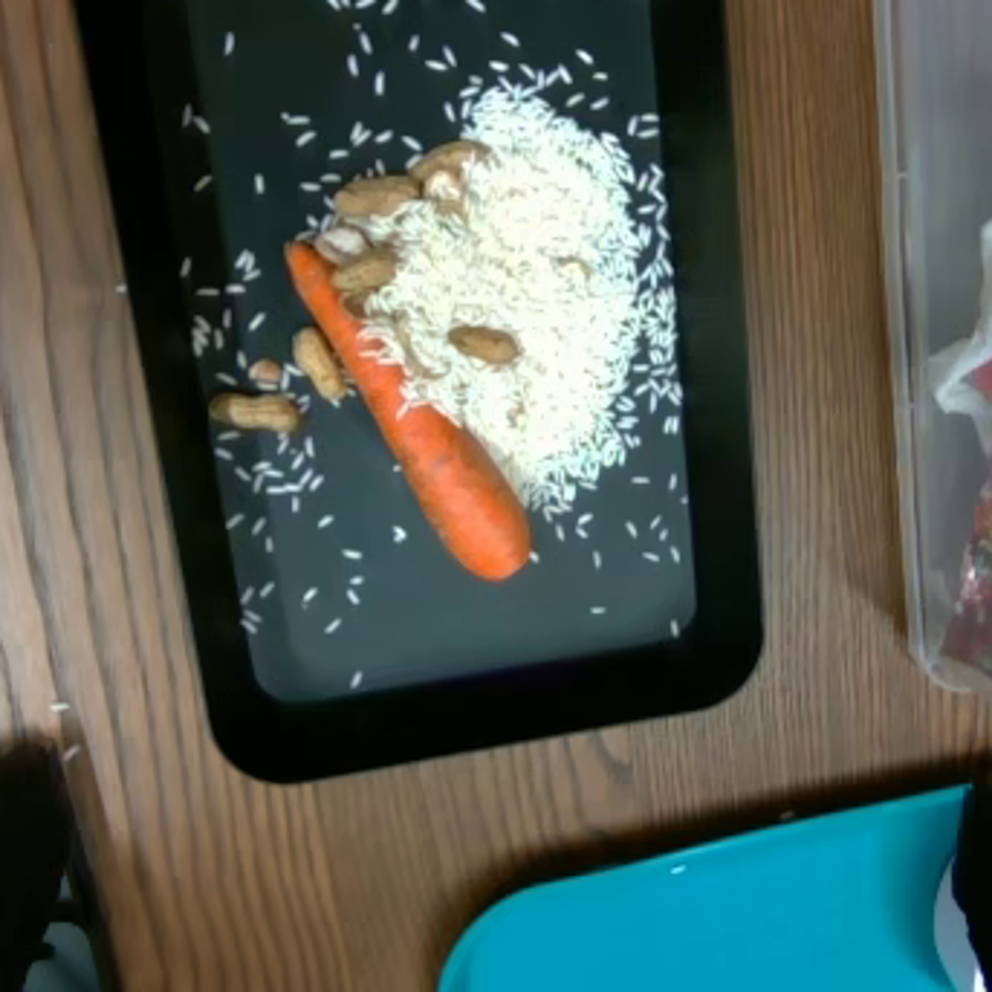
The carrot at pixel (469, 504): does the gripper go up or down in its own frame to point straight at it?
down
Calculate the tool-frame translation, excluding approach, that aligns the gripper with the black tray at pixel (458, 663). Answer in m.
left by 0.02, down by 0.14
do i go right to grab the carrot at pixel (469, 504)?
no
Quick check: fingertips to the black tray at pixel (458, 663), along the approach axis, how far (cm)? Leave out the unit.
21
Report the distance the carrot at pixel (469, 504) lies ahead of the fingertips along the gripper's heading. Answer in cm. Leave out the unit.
21
